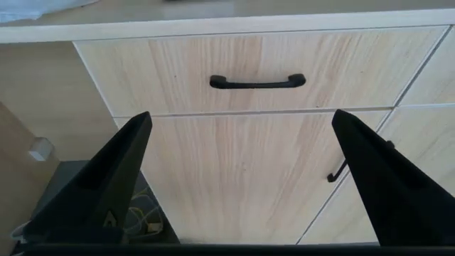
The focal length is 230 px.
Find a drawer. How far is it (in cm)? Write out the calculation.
Location: (151, 72)
Edge pixels: (94, 78), (418, 66)
Size in pixels = √((418 - 94)² + (78 - 66)²) = 324 px
True size ≈ 48.3 cm
Distance from the camera = focal length · true size / size in pixels = 230 · 48.3 / 324 = 34.3 cm
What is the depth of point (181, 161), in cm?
51.5
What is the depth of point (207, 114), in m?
0.40
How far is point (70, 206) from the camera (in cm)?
6.7
